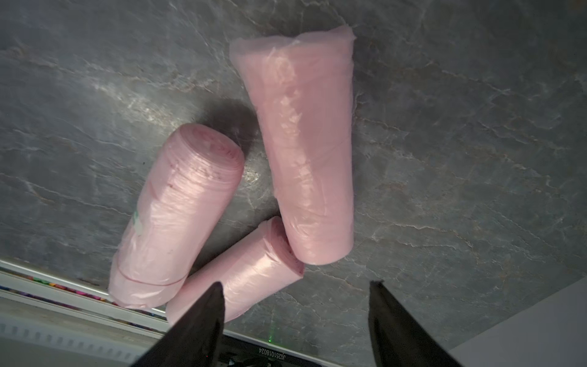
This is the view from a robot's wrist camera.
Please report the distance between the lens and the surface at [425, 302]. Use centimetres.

That's 26.1 cm.

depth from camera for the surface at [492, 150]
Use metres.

0.165 m or so.

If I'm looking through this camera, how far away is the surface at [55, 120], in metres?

Maybe 0.136 m.

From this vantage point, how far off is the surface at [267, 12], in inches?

I'd estimate 4.6 in.

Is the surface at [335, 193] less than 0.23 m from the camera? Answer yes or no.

Yes

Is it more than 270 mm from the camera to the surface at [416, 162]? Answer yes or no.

No

